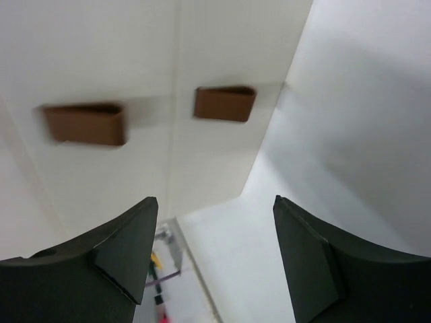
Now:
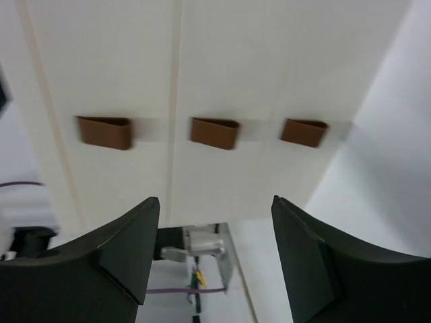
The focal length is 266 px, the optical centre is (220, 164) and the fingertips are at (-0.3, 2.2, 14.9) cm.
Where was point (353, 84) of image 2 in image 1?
[278, 30]
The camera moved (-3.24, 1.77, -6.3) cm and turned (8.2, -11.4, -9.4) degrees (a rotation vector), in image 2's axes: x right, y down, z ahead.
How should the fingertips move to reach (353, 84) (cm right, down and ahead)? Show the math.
Match in image 1: (278, 30)
Lens distortion: small
With the camera's turn undone = (278, 30) rotated by (-8.2, 11.4, 9.4) degrees = (350, 83)
Shift in x = 350 - 353 = -3 px, too small to triangulate
Estimated depth: about 21.5 cm
Right of the camera: about 10.9 cm
Down from the camera: about -6.6 cm
Offset = (right, down, depth) - fingertips = (10.9, -6.6, 21.5) - (-0.3, 2.2, 14.9) = (11.2, -8.8, 6.6) cm
Between the fingers? no
